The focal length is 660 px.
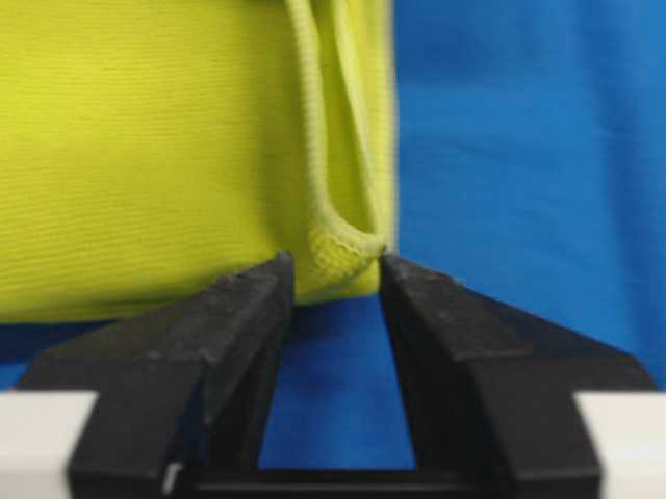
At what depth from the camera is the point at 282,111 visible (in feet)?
0.63

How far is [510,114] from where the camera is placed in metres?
0.20

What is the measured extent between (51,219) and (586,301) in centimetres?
14.8

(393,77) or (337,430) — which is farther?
(393,77)

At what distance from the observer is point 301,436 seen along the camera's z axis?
17.9cm

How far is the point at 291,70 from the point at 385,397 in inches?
3.84

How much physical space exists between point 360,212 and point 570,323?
6.7cm

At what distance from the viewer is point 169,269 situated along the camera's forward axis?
0.590 ft

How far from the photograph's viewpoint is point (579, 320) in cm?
18.4

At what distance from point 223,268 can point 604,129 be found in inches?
4.83

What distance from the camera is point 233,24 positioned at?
202 millimetres

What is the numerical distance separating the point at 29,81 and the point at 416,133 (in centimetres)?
11.7

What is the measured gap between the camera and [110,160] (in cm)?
18.3

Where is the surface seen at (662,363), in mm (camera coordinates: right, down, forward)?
(93, 32, 179)

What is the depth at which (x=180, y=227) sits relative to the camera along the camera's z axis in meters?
0.17

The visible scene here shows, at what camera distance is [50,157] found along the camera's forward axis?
187 millimetres

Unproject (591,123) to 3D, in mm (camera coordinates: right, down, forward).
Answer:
(83, -38, 203)

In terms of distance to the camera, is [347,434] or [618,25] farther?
[618,25]

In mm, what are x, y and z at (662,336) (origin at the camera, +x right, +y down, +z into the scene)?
(94, 25, 182)

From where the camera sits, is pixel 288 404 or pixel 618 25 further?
pixel 618 25

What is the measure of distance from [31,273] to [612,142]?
0.17m
